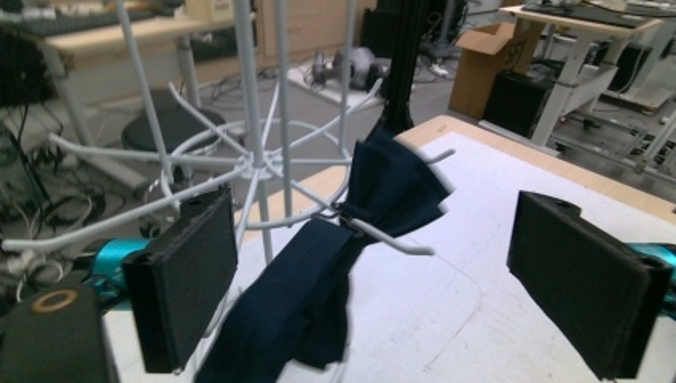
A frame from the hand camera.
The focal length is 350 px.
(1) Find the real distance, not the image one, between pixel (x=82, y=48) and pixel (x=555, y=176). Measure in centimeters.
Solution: 126.9 cm
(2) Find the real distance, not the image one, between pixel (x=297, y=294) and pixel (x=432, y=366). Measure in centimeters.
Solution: 25.6 cm
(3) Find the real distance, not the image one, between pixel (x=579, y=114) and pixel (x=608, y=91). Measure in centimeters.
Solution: 69.3 cm
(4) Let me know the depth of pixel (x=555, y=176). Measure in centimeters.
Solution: 58.8 cm
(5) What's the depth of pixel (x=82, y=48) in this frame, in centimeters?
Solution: 101.3 cm
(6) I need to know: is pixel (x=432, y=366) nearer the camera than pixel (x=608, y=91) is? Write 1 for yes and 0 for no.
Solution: 1
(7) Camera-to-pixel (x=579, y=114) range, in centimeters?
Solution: 223.0 cm
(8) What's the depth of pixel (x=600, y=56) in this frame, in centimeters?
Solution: 234.9 cm
